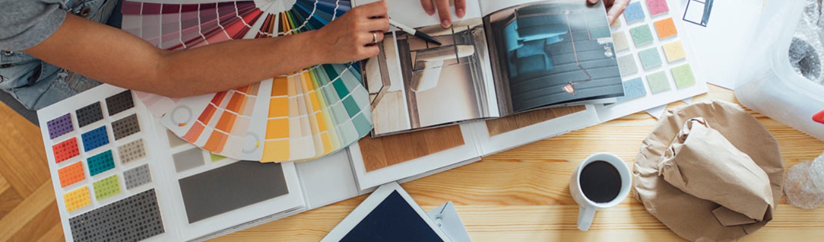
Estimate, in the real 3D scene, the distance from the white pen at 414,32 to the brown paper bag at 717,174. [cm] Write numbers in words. forty-nine centimetres
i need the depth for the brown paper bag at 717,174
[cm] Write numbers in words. ninety-three centimetres
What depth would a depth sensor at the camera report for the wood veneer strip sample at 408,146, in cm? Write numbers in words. one hundred centimetres
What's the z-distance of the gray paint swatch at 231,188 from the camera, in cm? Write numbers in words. ninety-eight centimetres
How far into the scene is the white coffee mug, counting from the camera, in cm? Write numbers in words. ninety-three centimetres
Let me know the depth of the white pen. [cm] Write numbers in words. ninety-nine centimetres
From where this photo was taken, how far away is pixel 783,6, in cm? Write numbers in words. ninety-six centimetres
